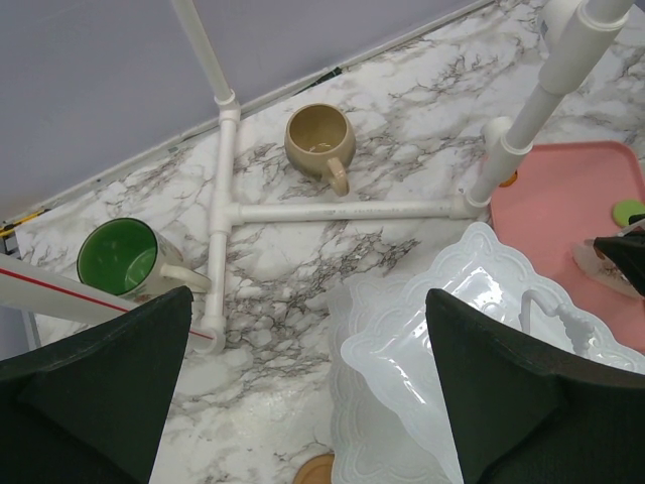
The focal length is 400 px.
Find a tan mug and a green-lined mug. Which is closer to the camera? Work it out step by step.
Tan mug: pixel (318, 138), depth ≈ 58.8 cm
Green-lined mug: pixel (128, 261), depth ≈ 53.3 cm
Comparison: 53.3 < 58.8
Closer: green-lined mug
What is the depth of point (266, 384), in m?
0.518
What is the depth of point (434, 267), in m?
0.290
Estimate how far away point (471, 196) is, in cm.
52.8
